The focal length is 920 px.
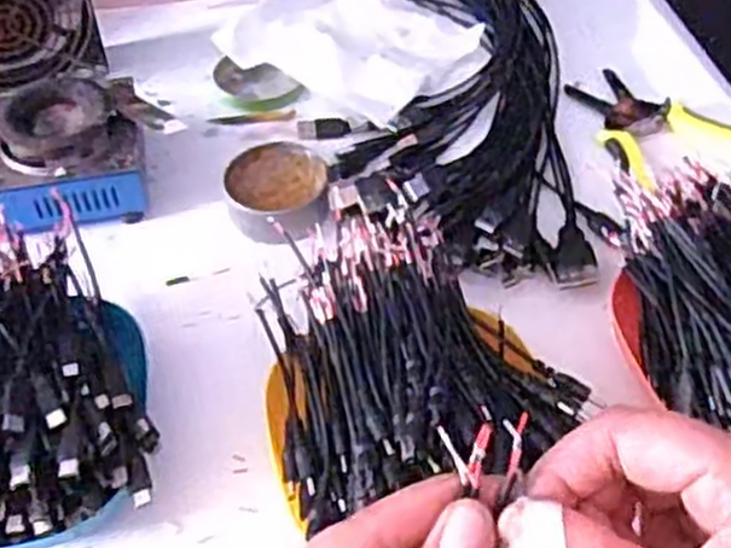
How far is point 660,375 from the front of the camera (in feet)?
1.518

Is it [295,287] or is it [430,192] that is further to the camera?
[430,192]

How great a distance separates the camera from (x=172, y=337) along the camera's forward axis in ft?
1.704

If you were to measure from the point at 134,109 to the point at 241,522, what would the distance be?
268 mm

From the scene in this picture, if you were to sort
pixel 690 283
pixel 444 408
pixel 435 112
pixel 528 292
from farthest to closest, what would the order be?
pixel 435 112 > pixel 528 292 > pixel 690 283 > pixel 444 408

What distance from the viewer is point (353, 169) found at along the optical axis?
0.592 metres

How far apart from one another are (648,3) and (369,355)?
434 mm

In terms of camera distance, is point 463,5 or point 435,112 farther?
point 463,5

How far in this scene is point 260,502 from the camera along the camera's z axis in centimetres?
45.5

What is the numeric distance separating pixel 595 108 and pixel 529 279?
17.1cm

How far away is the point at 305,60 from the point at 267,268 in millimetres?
220

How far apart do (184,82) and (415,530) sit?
468mm

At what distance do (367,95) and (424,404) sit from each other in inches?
11.05

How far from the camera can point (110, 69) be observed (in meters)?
0.657

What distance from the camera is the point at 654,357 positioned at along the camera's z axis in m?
0.472

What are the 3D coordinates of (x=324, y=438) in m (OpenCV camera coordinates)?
(-0.019, 0.076, 0.429)

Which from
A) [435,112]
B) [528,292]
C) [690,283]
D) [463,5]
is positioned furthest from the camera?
[463,5]

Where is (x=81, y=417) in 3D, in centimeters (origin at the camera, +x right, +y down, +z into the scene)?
(-12.7, 6.4, 42.0)

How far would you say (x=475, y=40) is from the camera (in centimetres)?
67.8

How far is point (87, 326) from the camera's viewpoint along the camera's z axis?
0.464 m

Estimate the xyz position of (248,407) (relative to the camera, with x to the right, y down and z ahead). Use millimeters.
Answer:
(-61, 70, 490)

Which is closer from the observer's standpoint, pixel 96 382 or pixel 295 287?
pixel 96 382

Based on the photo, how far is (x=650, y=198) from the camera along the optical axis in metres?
0.486
